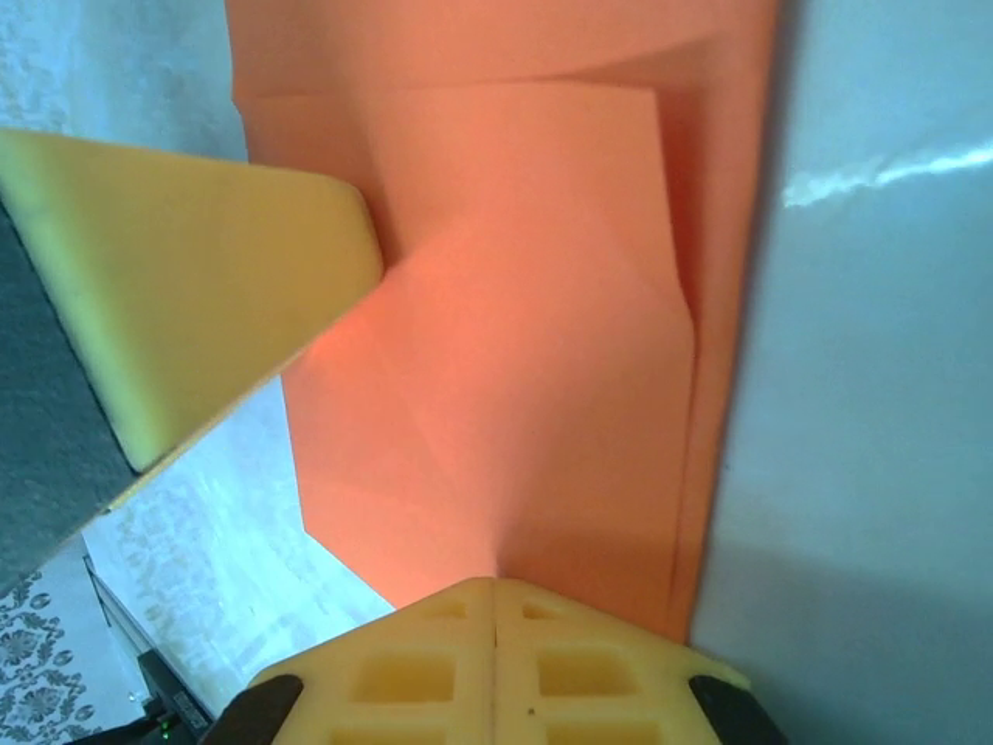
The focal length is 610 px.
from the fingertips, is the orange sheet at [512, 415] under 3 inches away
[A] No [B] Yes

B

